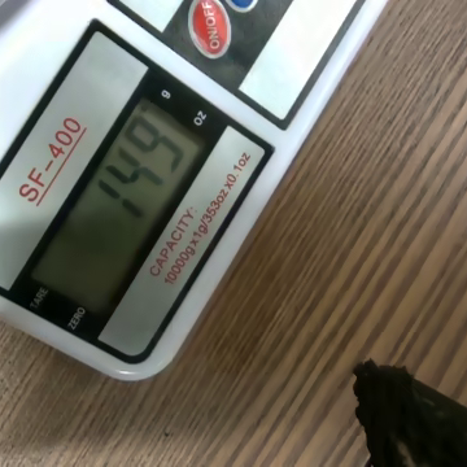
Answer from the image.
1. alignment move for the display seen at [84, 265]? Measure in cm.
2.1cm left, 2.0cm up
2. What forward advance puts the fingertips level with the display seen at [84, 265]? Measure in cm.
1.9cm
